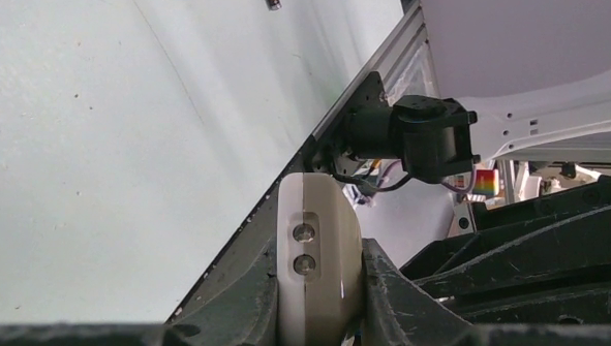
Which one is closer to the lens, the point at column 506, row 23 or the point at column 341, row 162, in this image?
the point at column 341, row 162
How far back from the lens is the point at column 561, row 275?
15.7 centimetres
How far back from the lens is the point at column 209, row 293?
38.0 centimetres
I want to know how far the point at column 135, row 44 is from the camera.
32.1 centimetres
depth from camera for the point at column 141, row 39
32.4 centimetres
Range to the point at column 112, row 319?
31.0 centimetres
